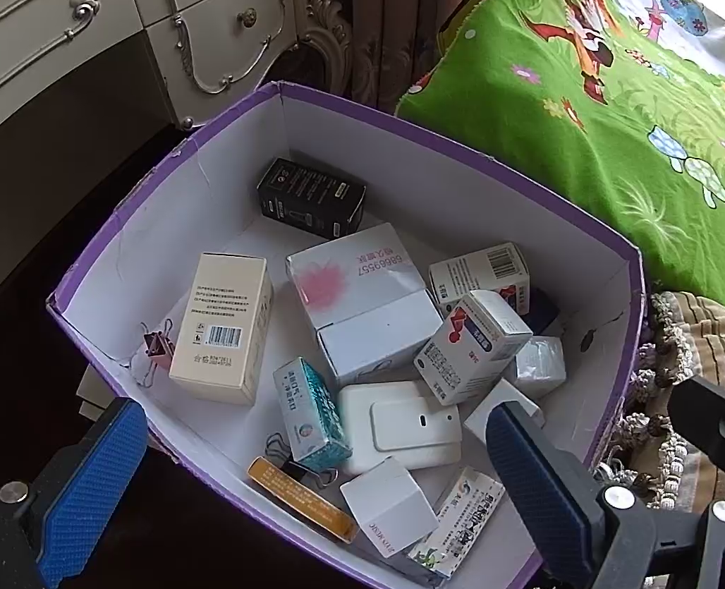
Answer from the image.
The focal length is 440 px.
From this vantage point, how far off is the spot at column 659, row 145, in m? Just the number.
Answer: 0.303
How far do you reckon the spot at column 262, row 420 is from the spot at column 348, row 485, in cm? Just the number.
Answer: 8.4
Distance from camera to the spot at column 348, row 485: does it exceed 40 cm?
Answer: No
